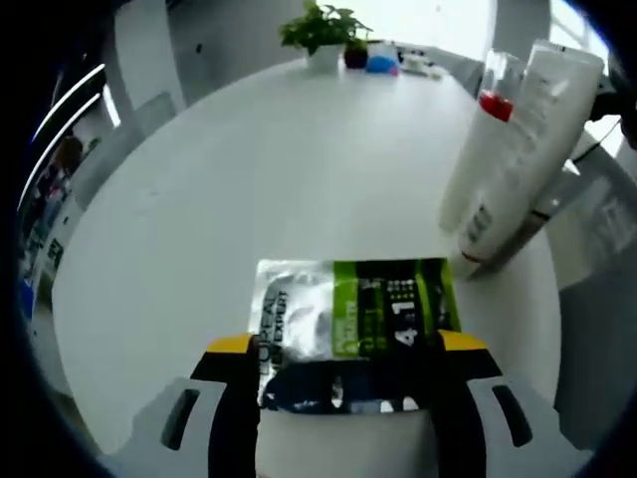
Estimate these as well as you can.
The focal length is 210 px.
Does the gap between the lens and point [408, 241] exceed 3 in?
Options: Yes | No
Yes
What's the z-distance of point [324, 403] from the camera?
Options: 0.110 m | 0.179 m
0.110 m
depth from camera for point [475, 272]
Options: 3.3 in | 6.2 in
6.2 in
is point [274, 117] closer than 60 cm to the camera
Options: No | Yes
Yes
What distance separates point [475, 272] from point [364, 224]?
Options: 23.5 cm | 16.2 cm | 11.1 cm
11.1 cm
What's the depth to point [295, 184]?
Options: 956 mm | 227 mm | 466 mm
227 mm
